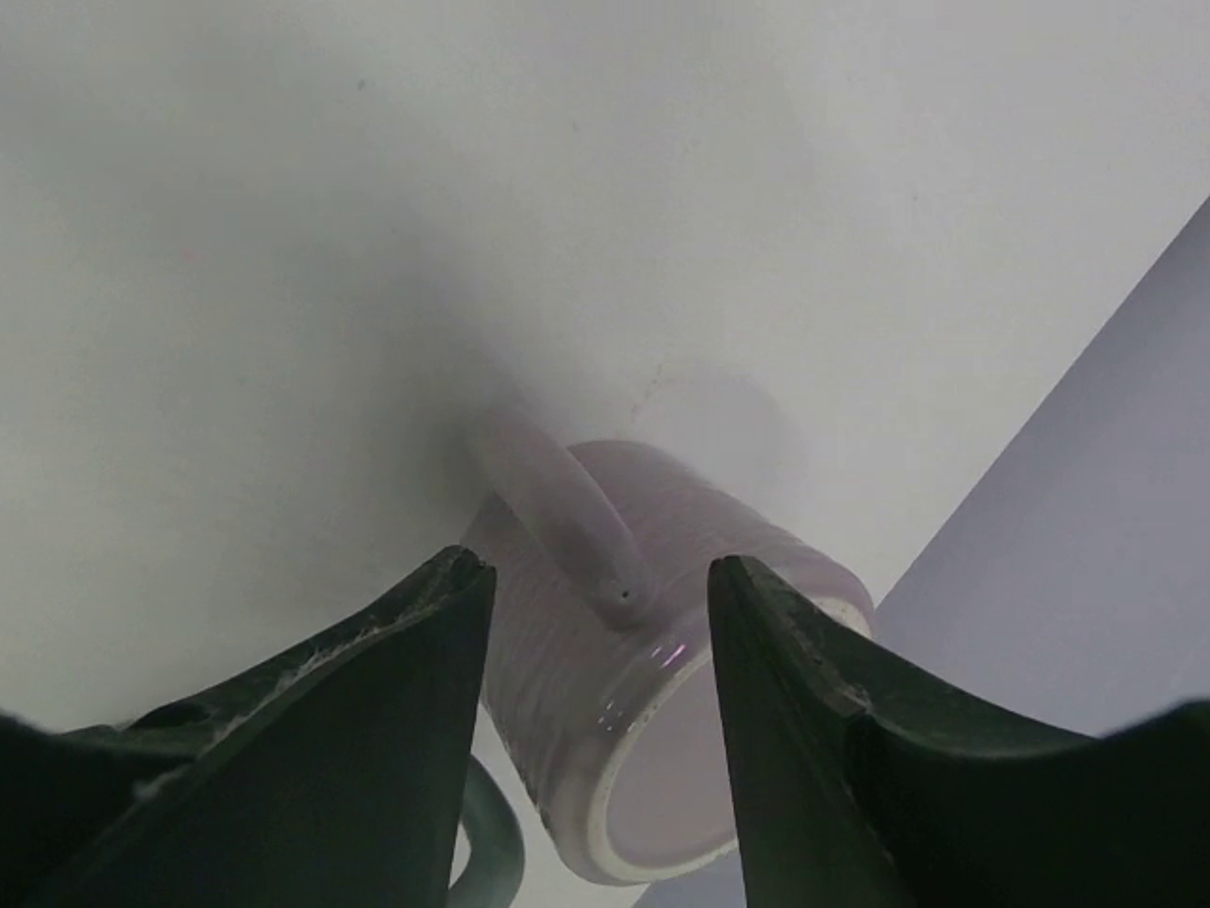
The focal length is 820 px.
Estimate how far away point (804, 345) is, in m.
0.293
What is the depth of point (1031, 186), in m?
0.325
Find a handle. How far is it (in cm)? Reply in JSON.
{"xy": [543, 483], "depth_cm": 20.2}
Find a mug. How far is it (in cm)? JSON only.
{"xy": [604, 528], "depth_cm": 19.0}
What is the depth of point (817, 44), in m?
0.234
